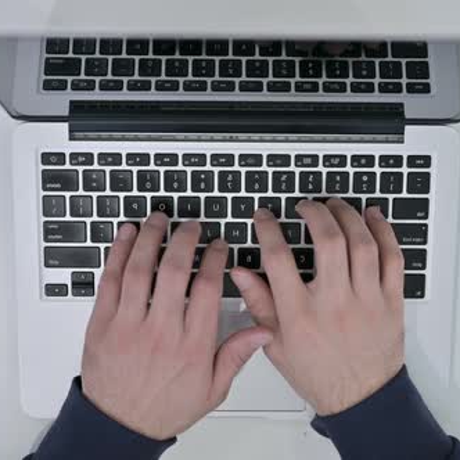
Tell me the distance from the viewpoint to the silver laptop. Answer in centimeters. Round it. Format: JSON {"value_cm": 76}
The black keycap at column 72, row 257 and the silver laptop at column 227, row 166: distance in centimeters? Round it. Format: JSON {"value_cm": 13}
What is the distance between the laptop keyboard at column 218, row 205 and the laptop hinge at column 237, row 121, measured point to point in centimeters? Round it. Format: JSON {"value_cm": 6}
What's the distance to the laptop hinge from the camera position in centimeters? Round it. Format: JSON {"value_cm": 75}
